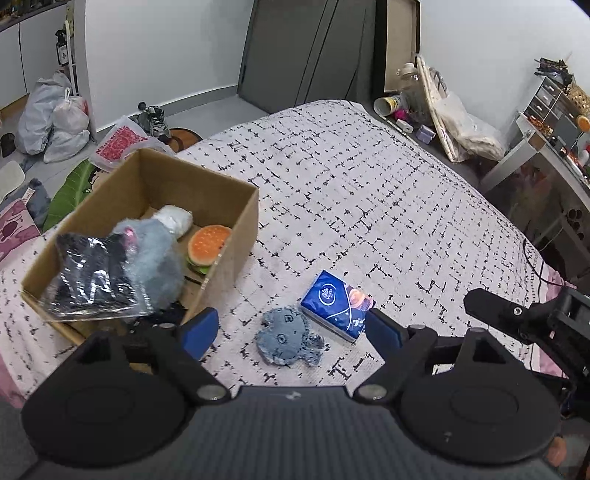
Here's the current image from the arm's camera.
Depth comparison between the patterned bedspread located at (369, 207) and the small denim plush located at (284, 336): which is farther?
patterned bedspread
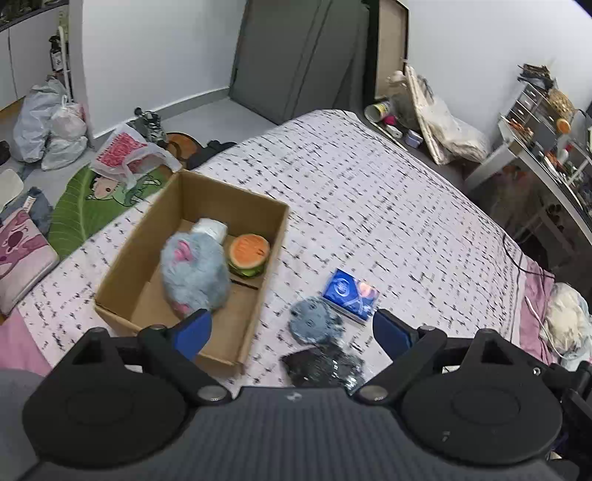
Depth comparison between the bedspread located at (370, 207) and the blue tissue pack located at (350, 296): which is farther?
bedspread
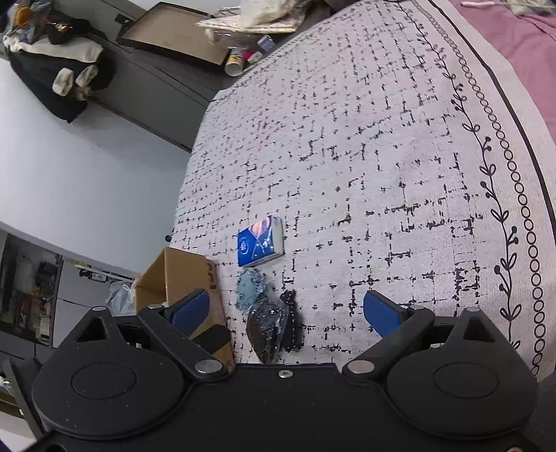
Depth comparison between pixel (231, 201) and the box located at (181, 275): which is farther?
pixel (231, 201)
